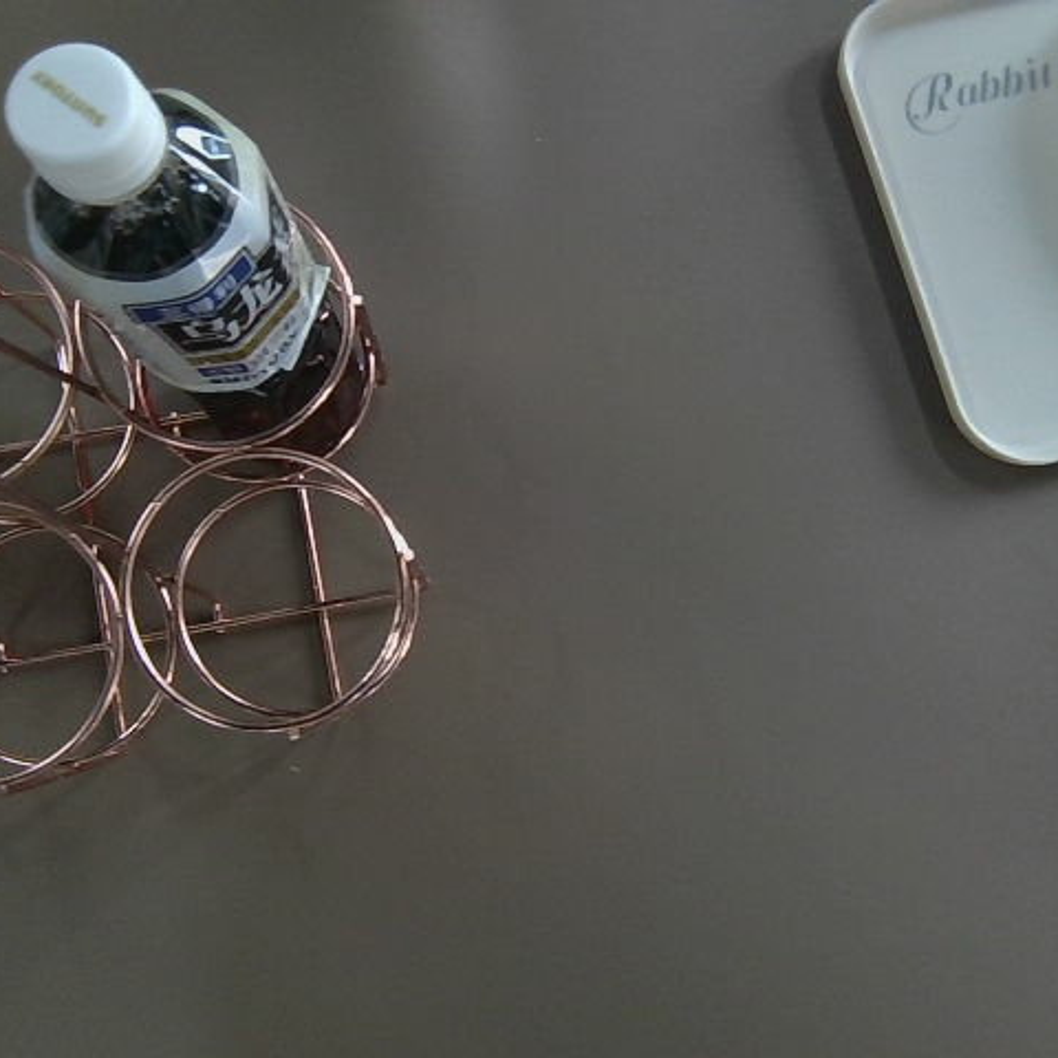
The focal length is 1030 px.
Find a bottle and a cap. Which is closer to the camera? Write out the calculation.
Bottle: pixel (159, 219), depth ≈ 25.0 cm
Cap: pixel (87, 122), depth ≈ 22.5 cm
Depths: 22.5 < 25.0
Answer: cap
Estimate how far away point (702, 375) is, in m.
0.444
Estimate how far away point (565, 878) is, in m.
0.415
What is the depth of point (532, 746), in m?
0.421
